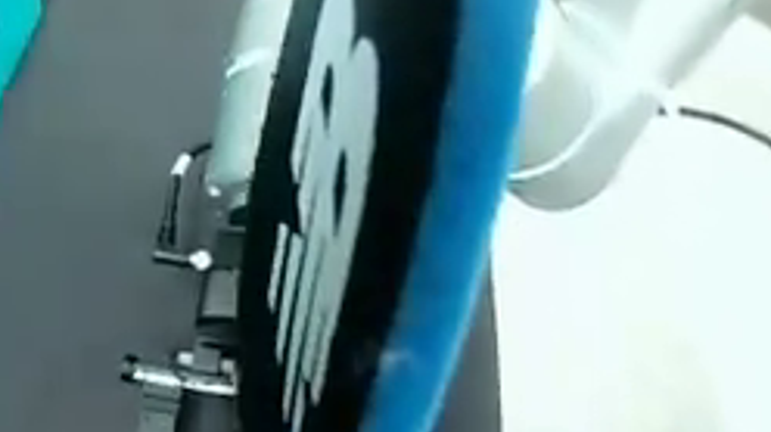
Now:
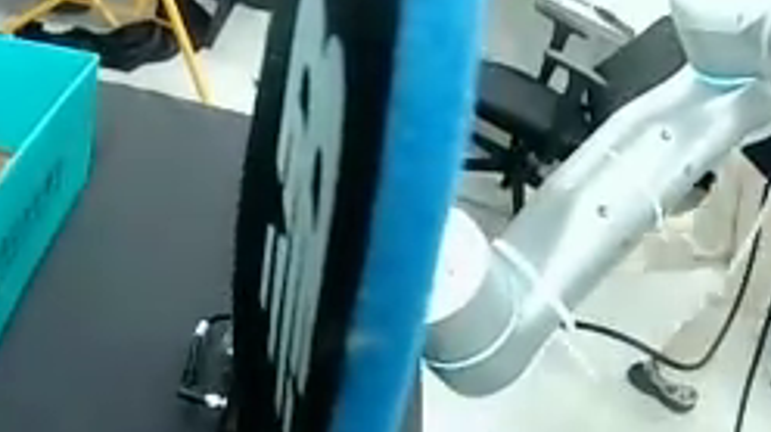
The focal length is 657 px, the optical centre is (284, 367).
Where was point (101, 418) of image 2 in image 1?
[74, 301]
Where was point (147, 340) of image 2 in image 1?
[122, 192]
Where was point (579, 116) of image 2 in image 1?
out of view
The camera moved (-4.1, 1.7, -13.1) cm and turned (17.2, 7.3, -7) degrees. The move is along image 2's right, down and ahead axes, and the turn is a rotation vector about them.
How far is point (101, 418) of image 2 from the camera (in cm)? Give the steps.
Match in image 1: (74, 301)
Lens distortion: too large to triangulate
Estimated depth ≈ 52.7 cm
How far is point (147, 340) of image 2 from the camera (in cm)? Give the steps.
Match in image 1: (122, 192)
Lens distortion: too large to triangulate
Estimated depth ≈ 58.8 cm
